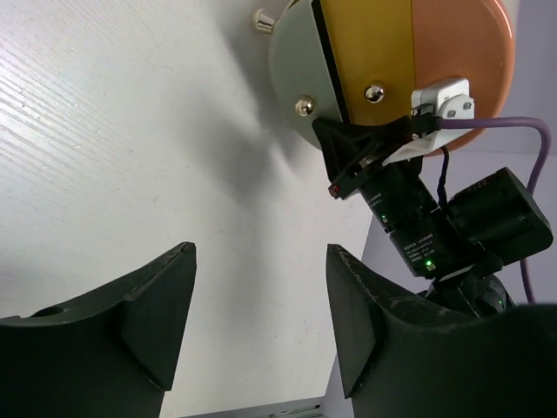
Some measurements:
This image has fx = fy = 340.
camera-to-spot at (452, 27) distance: 28.2 centimeters
the spot at (93, 90) z-depth: 24.9 centimeters
measured depth of the spot at (216, 150): 36.6 centimeters
